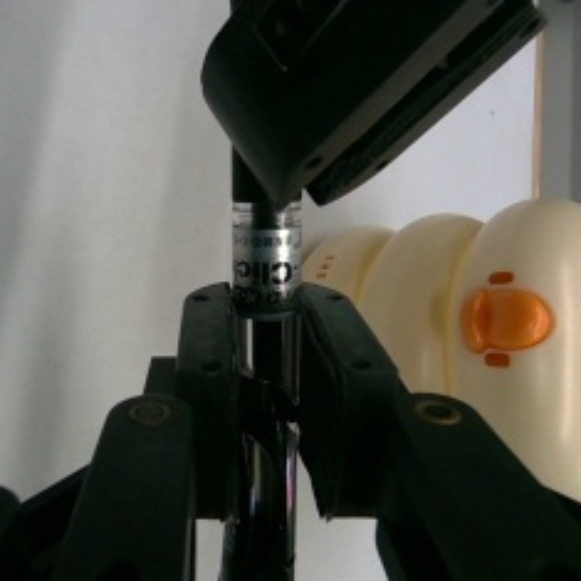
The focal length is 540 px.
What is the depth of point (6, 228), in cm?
13.5
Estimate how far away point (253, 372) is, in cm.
8.2
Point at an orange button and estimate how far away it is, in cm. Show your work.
Pixel: (508, 315)
Endpoints: (506, 290), (506, 349)
Apparent size = 349 - 290 = 59 px
True size ≈ 1.6 cm
Distance from the camera = focal length · true size / apparent size = 540 · 1.6 / 59 = 14.6 cm
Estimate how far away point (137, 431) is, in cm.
6.6
